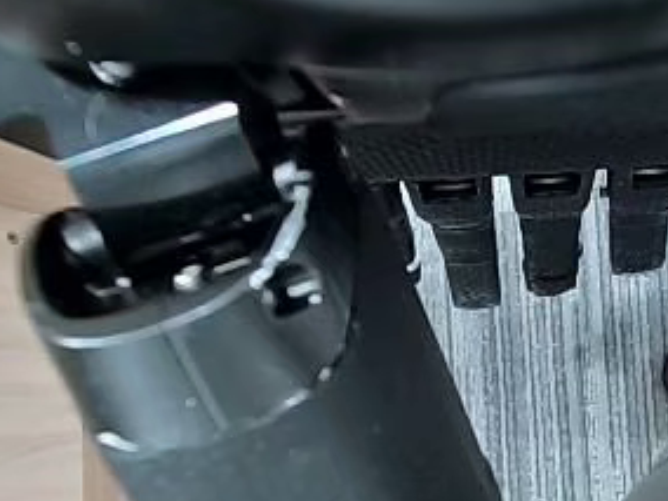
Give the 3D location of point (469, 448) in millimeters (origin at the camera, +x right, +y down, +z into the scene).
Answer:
(16, 23, 80)

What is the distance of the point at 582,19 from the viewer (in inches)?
1.99

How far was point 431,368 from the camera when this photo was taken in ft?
0.246

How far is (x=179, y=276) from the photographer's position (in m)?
0.068

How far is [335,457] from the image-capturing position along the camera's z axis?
0.066 meters

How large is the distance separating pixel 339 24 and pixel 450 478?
48 mm

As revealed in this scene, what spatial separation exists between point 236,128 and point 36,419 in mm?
711

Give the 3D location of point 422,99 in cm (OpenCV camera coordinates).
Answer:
(0.8, -1.3, 6.2)

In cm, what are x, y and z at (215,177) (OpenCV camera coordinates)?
(-1.0, -0.6, 6.5)

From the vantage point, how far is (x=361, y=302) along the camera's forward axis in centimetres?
6.6

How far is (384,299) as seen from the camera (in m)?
0.070

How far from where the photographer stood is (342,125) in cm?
6.9

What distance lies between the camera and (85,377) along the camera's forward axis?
0.065m

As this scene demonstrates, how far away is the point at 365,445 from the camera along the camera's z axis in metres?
0.067

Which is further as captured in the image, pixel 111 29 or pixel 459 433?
pixel 459 433

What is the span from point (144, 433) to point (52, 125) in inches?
1.06

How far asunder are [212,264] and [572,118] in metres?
0.035

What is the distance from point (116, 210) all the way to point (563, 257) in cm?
8.8
